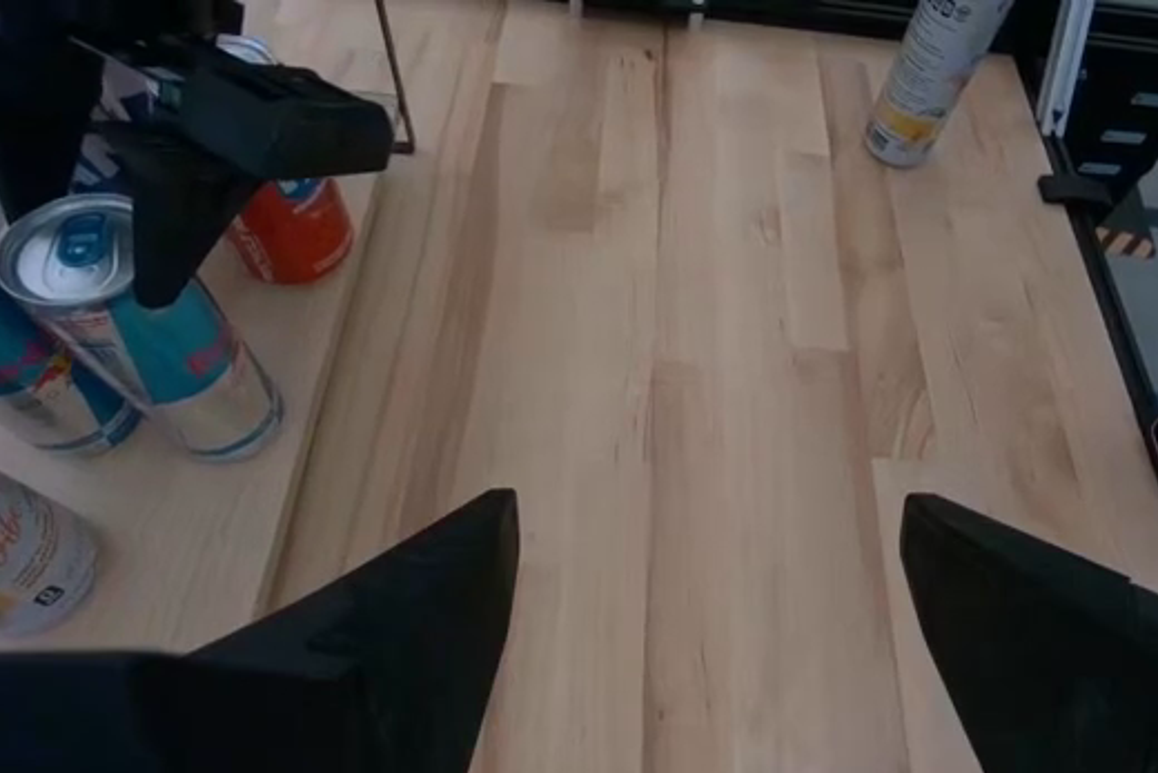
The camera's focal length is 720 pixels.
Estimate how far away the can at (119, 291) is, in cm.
29.8
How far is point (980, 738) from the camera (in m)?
0.088
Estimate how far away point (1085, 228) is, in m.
0.583
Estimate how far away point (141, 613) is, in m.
0.319
